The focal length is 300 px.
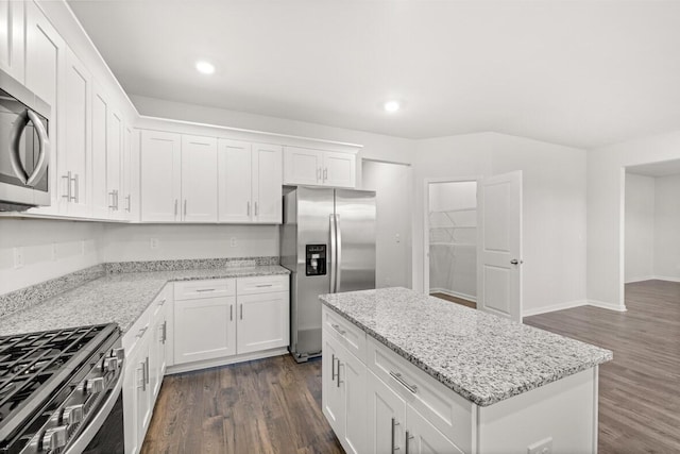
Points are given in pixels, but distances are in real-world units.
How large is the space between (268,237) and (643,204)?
902cm

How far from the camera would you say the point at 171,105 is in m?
3.27

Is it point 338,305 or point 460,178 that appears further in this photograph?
point 460,178

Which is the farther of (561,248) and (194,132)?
(561,248)

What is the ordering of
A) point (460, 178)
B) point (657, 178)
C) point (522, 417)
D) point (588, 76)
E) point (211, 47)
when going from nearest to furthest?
point (522, 417), point (211, 47), point (588, 76), point (460, 178), point (657, 178)

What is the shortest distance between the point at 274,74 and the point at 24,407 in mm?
2640

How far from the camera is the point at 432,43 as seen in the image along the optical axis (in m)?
2.24

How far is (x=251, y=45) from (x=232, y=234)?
6.66 ft

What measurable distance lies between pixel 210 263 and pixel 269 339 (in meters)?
1.09

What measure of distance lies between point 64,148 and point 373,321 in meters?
1.78

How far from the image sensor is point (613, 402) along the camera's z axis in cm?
237

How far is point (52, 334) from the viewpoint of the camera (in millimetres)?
1322

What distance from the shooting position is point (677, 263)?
7.14 meters

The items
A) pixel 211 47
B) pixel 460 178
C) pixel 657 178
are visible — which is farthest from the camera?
pixel 657 178

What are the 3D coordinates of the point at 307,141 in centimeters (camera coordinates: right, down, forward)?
(-38, -100, 356)

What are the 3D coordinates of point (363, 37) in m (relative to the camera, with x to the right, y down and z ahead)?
(0.17, -1.36, 2.18)

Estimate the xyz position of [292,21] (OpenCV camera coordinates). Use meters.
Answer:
(-0.31, -1.36, 2.01)

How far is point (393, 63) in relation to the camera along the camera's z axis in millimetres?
2514

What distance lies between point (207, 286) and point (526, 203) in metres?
4.61

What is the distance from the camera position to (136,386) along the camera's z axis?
1.69 metres

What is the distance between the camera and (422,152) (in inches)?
185

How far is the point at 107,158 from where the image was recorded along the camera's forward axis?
7.04 feet
